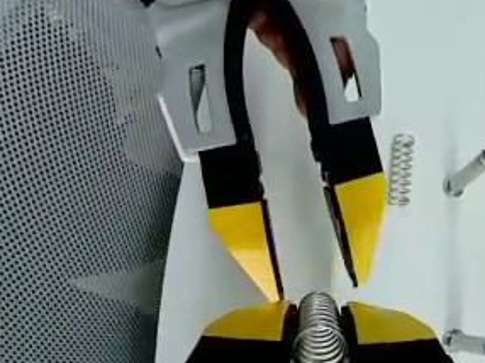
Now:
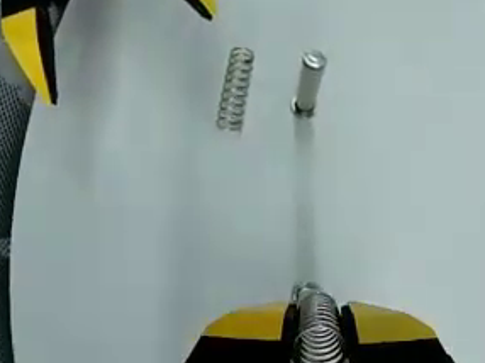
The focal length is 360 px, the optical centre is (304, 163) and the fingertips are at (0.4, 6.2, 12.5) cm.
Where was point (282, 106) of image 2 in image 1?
[437, 186]
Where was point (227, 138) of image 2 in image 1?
[397, 213]
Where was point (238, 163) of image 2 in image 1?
[406, 235]
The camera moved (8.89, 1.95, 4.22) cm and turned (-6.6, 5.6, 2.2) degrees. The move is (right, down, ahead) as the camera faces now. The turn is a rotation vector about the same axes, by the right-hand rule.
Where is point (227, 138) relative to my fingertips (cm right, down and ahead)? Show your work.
Match in image 1: (397, 213)
Lens distortion: small
With the camera's turn undone = (397, 213) rotated by (6.6, -5.6, -2.2) degrees = (361, 168)
Disparity in x = 361 - 227 = 134 px
Pixels from centre = 361 - 304 = 57 px
Depth = (focal length × move right - pixels from centre × move ahead) / disparity = (360 × 8.89 - 57 × 4.22) / 134 = (3200.4 - 240.54) / 134 = 2959.86 / 134 = 22.1 cm
Right of the camera = (x - centre x) × depth / focal length = (227 - 304) × 22.1 / 360 = -4.7 cm
Down from the camera = (y - centre y) × depth / focal length = (138 - 163) × 22.1 / 360 = -1.5 cm
Offset = (right, down, depth) - fingertips = (-4.7, -1.5, 22.1) - (0.4, 6.2, 12.5) = (-5.1, -7.7, 9.6) cm
Between the fingers? no
